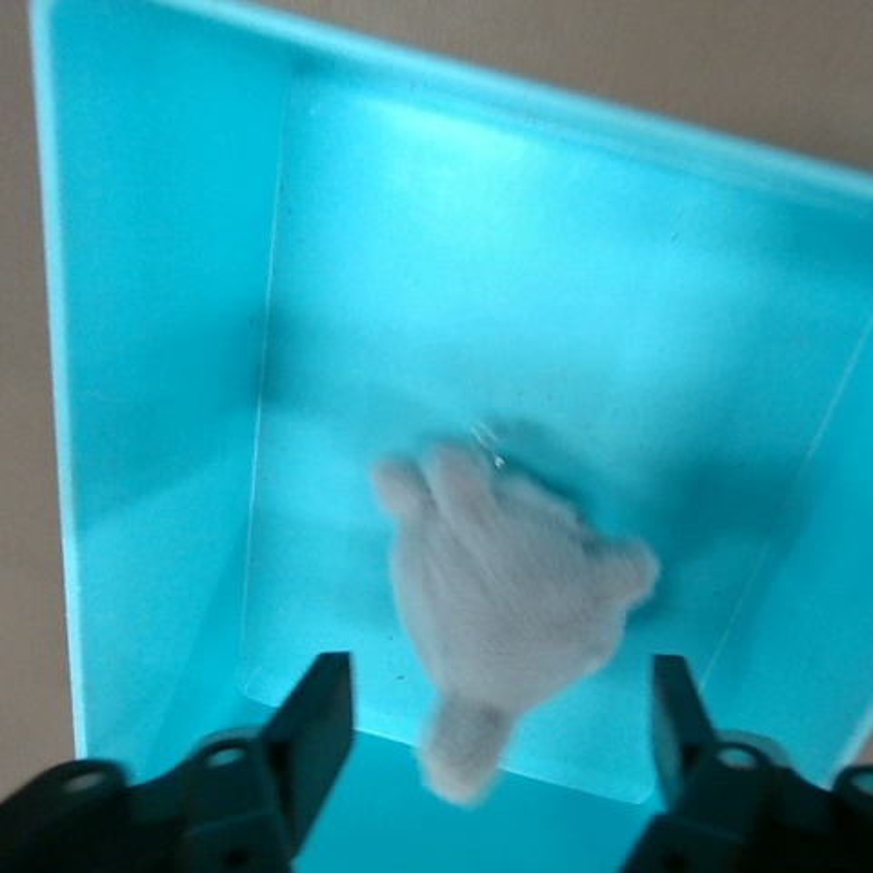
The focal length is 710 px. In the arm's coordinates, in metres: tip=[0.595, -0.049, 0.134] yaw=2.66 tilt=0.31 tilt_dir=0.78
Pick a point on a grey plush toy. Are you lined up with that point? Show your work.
Grey plush toy: at (511, 592)
Spot straight below the gripper: (538, 524)
Gap right in the picture ≈ -0.008 m
Gap up in the picture ≈ -0.018 m
Picture right, in the arm's axes = (cos(yaw), sin(yaw)) = (cos(2.66), sin(2.66)) = (-0.886, 0.463)
Picture up, in the arm's axes = (-sin(yaw), cos(yaw)) = (-0.463, -0.886)
Move = gap right × picture right + gap up × picture up = -0.008 × (-0.886, 0.463) + (-0.018) × (-0.463, -0.886) = (0.015, 0.012) m
Goal = tip + move = (0.595, -0.049) + (0.015, 0.012) = (0.610, -0.037) m
Length of the move = √(0.015² + 0.012²) = 0.019 m
Lined up (within 0.02 m)? 0.019 < 0.02, so yes
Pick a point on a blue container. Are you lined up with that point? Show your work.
Blue container: at (339, 250)
Spot straight below the gripper: (538, 524)
Gap right in the picture ≈ -0.075 m
Gap up in the picture ≈ 0.090 m
Picture right, in the arm's axes = (cos(yaw), sin(yaw)) = (cos(2.66), sin(2.66)) = (-0.886, 0.463)
Picture up, in the arm's axes = (-sin(yaw), cos(yaw)) = (-0.463, -0.886)
Move = gap right × picture right + gap up × picture up = -0.075 × (-0.886, 0.463) + 0.090 × (-0.463, -0.886) = (0.025, -0.114) m
Goal = tip + move = (0.595, -0.049) + (0.025, -0.114) = (0.620, -0.163) m
Length of the move = √(0.025² + (-0.114)²) = 0.117 m
Lined up (within 0.02 m)? 0.117 ≥ 0.02, so no
